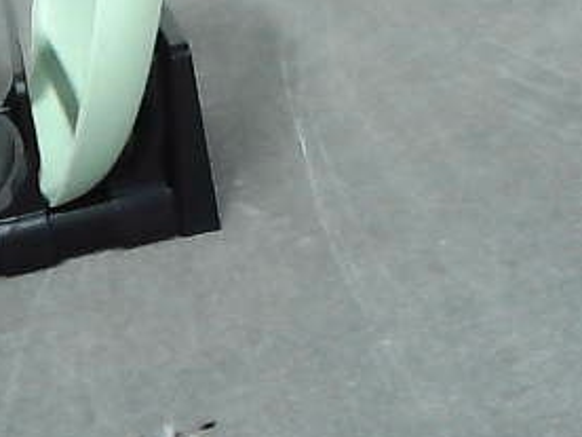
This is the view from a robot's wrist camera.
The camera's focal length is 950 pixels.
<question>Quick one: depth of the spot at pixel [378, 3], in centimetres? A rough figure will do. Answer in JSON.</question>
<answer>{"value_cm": 56}</answer>
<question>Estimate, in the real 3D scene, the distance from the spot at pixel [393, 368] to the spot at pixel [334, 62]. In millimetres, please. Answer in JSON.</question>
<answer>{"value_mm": 233}</answer>
